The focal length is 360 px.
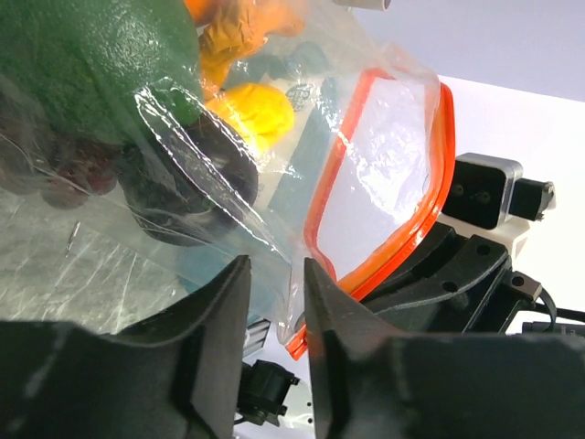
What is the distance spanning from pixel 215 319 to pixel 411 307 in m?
0.12

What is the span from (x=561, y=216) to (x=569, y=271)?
0.12 m

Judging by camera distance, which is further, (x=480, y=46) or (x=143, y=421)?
(x=480, y=46)

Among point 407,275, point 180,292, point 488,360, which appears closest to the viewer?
point 488,360

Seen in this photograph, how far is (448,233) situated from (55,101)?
0.20 metres

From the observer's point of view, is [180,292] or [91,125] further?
[180,292]

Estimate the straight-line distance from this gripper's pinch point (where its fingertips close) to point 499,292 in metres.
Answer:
0.14

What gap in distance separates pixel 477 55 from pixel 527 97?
0.17 m

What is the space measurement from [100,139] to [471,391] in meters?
0.13

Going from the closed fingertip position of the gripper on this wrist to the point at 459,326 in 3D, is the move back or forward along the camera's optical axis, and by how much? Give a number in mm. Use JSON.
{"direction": "forward", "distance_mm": 42}

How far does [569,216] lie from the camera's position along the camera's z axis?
29.54 inches

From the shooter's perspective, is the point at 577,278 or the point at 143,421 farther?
the point at 577,278

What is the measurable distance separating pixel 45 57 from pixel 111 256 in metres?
0.25

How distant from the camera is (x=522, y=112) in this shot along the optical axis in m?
0.81

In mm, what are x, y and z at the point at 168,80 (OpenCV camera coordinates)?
(-41, -47, 118)

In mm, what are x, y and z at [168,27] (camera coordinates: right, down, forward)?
(-39, -61, 112)

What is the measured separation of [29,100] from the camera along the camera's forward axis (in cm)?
11.3

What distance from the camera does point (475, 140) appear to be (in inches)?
32.77

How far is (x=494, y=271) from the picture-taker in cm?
19.3

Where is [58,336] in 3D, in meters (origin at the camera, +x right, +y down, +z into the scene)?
(-0.022, 0.011, 0.033)

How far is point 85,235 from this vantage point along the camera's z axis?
0.950ft

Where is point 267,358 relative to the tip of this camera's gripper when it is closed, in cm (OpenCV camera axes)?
(-5.4, 32.3, 74.4)

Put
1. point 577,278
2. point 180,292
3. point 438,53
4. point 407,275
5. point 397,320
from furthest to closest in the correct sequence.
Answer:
point 438,53, point 577,278, point 180,292, point 407,275, point 397,320

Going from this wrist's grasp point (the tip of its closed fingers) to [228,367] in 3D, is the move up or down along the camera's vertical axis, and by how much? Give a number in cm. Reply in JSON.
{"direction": "down", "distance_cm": 2.2}

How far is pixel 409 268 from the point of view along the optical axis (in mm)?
198

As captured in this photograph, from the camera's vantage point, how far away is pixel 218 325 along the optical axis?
8.5 centimetres

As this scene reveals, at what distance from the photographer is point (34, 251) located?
25.2 centimetres
